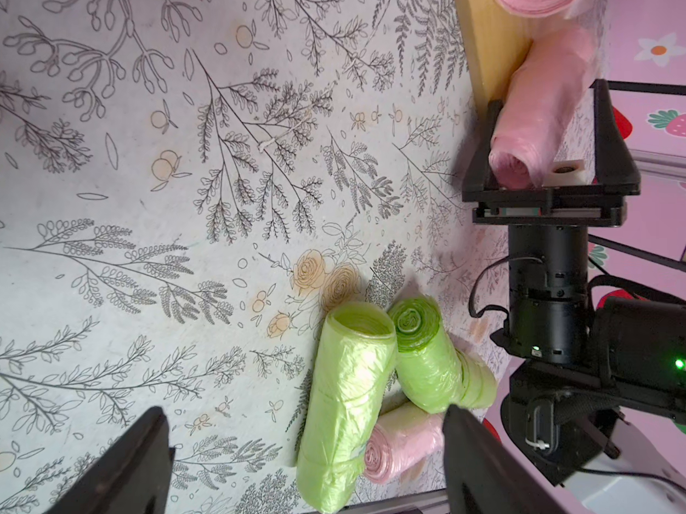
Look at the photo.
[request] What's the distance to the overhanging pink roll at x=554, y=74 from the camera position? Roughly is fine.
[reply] 299 mm.
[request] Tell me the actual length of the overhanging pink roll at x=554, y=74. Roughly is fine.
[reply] 149 mm.
